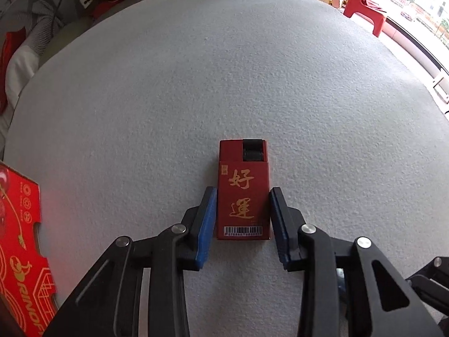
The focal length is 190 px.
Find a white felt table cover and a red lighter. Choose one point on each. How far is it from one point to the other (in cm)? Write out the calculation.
White felt table cover: at (217, 73), depth ≈ 17.9 cm
Red lighter: at (243, 191), depth ≈ 11.5 cm
Difference across the image ≈ 10.3 cm
Depth difference = 17.9 - 11.5 = 6.4 cm
Straight-line distance = √(difference across the image² + depth difference²) = √(10.3² + 6.4²) = 12.1 cm
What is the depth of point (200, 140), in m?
0.146
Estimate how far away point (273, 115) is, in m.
0.157
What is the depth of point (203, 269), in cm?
10.5
